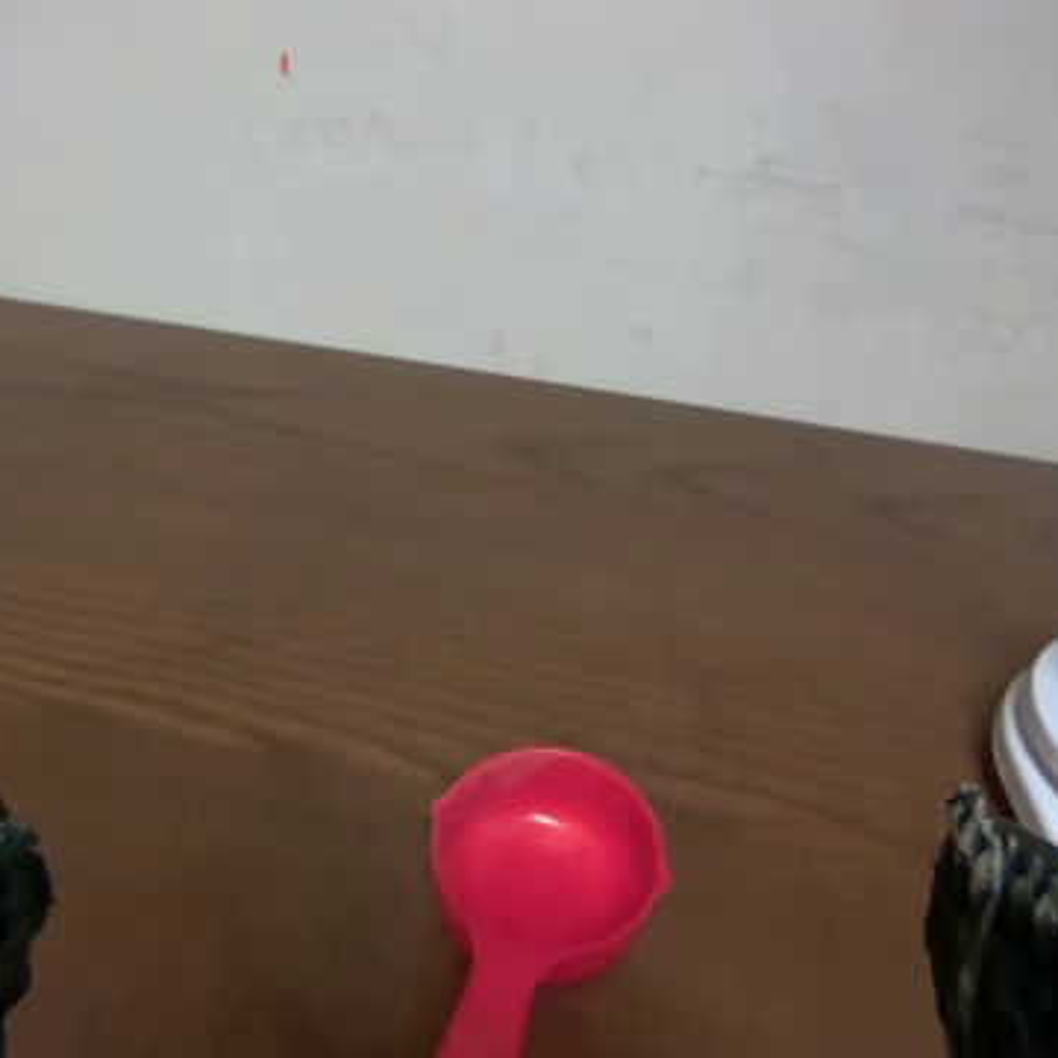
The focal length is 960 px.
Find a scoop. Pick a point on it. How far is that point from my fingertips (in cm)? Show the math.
Where the fingertips would meet: pixel (486, 867), depth ~ 9.5 cm
Scoop: pixel (548, 865), depth ~ 29.3 cm
Forward = object depth - fingertip depth = 29.3 - 9.5 = 19.8 cm
Right of the fingertips ~ 1.7 cm
Down from the fingertips ~ 6.9 cm
Straight-line distance = sqrt(forward**2 + right**2 + down**2) = sqrt(19.8**2 + 1.7**2 + 6.9**2) = 21.0 cm
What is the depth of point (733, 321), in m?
0.592
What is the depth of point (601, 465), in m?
0.515
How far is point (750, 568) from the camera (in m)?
0.446
